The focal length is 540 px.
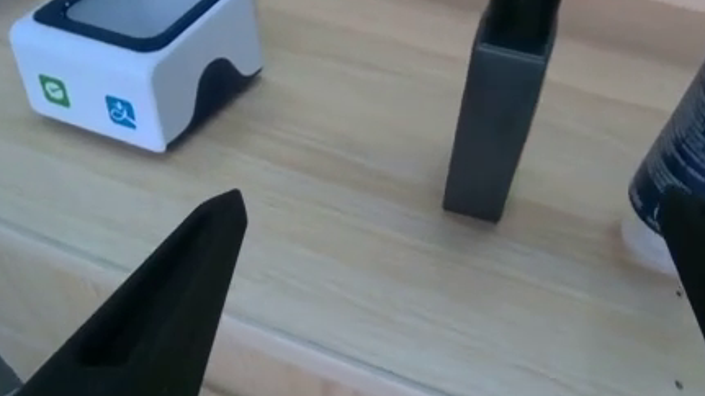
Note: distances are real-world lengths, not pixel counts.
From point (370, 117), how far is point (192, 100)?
11.1 centimetres

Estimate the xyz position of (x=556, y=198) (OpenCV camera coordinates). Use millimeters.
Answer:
(124, 0, 311)

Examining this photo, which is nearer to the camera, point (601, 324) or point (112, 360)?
point (112, 360)

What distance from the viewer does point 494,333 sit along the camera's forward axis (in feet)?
0.815

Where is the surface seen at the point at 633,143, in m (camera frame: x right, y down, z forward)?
(0.193, -0.038, 0.348)

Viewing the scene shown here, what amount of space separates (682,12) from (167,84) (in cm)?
46.6

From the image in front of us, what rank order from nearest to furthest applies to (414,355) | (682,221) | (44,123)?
(682,221)
(414,355)
(44,123)

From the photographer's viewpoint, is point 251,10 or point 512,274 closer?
point 512,274

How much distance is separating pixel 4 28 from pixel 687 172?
0.475 meters

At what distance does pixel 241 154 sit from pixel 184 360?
0.254 meters

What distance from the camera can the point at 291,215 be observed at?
303 millimetres

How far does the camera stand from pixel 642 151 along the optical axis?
1.121ft

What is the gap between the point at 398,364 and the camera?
239mm

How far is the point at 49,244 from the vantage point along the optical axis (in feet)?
0.961

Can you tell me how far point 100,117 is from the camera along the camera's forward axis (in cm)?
32.5

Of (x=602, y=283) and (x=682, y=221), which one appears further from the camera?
(x=602, y=283)

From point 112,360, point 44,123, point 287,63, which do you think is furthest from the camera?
point 287,63

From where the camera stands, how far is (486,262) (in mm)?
277

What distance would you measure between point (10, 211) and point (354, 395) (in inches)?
8.30

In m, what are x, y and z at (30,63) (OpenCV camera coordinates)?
(-0.177, -0.074, 0.325)

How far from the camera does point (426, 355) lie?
0.792 feet

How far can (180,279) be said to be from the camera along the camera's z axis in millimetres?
97

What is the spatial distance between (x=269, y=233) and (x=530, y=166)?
0.167 m
